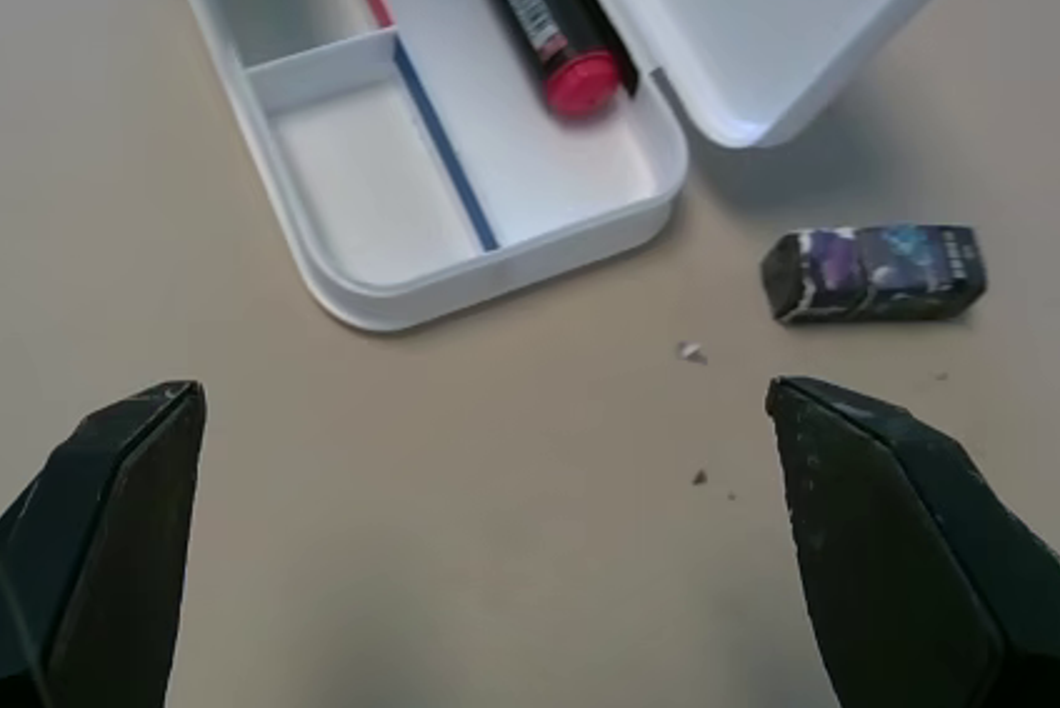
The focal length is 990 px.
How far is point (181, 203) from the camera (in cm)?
21.9
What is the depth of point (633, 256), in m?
0.221
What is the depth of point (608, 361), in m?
0.210
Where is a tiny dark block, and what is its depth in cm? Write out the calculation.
Location: (871, 273)
Edge pixels: (761, 276), (986, 272)
Size in pixels = √((986 − 761)² + (276 − 272)²) = 225 px
Actual size ≈ 4.6 cm
Distance from the camera = focal length × actual size ÷ size in pixels = 990 × 4.6 ÷ 225 = 20.2 cm
